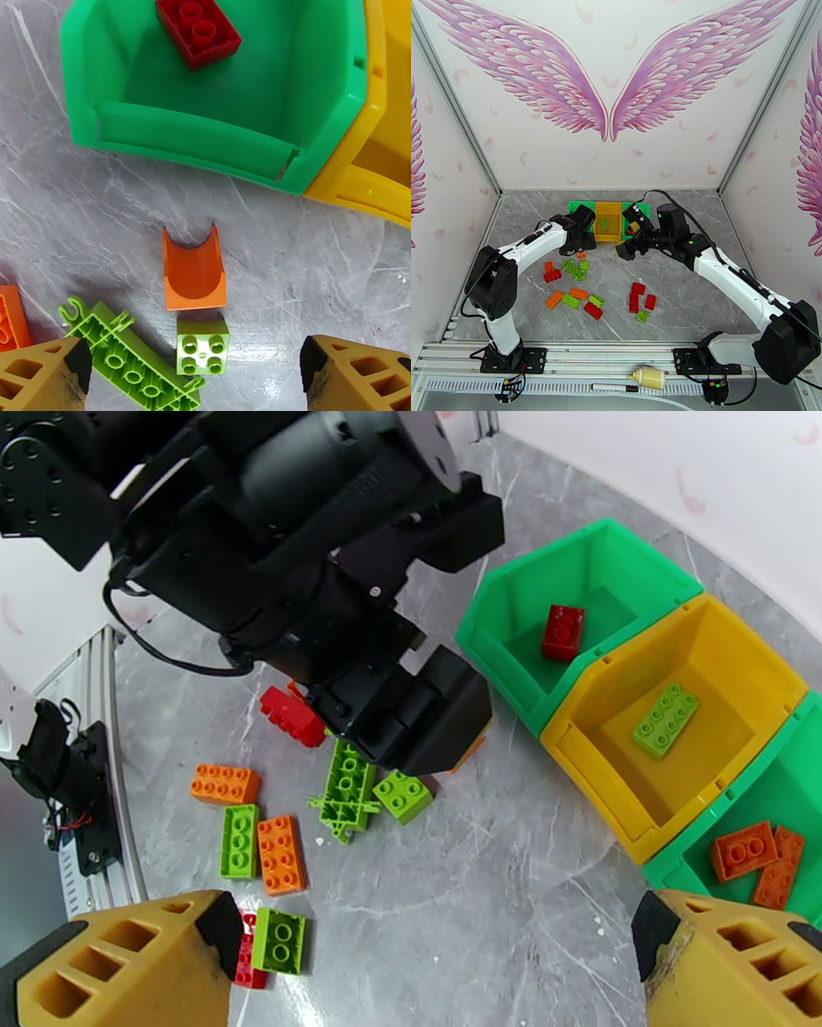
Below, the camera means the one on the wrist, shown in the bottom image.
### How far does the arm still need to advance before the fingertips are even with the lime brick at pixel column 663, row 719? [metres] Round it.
0.23 metres from the fingertips.

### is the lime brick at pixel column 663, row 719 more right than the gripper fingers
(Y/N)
Y

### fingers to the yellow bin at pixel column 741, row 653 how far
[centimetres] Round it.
Roughly 33 centimetres.

